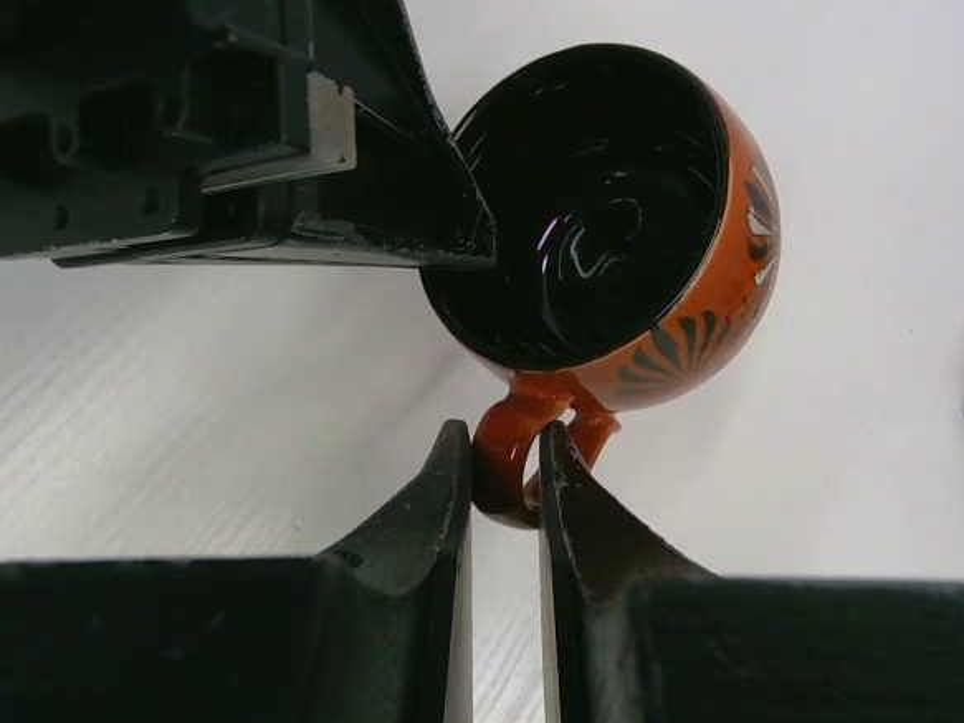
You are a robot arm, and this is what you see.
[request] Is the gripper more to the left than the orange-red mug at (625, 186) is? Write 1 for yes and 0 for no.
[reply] 1
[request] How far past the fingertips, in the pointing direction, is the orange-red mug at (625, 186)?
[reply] That'd be 56 mm.
